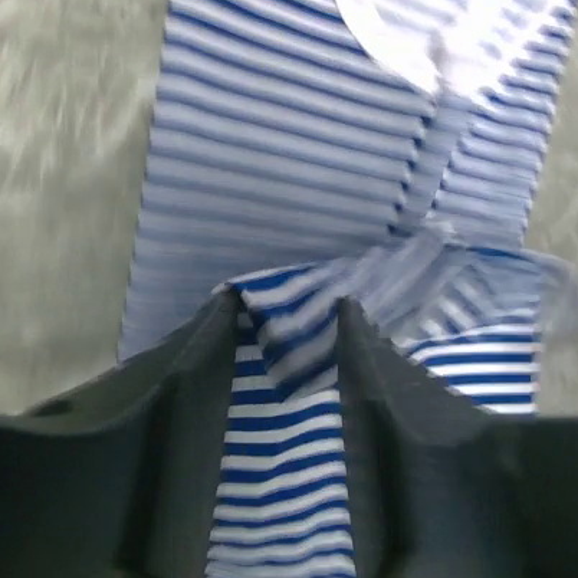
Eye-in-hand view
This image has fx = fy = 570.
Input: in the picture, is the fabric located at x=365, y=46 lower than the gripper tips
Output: No.
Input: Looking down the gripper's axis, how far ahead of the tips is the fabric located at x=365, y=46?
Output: 13.6 centimeters.
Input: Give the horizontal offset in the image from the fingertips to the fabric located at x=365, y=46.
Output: Right: 2.9 centimeters.
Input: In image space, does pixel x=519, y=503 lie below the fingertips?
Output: Yes.
